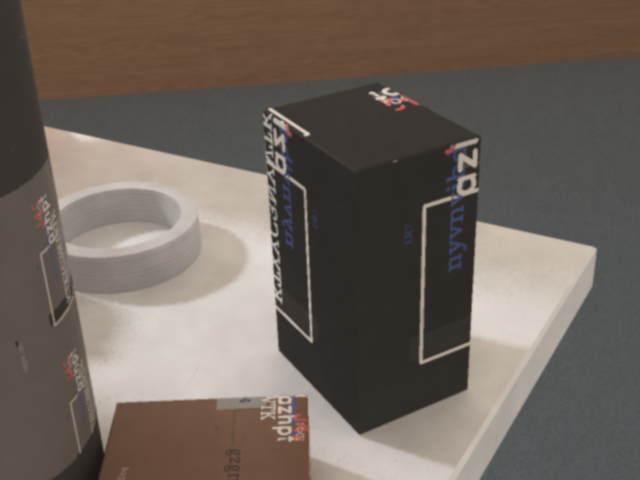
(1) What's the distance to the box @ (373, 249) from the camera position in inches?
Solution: 15.4
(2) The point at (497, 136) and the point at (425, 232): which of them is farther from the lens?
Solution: point at (497, 136)
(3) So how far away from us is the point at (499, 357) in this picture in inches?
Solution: 19.0
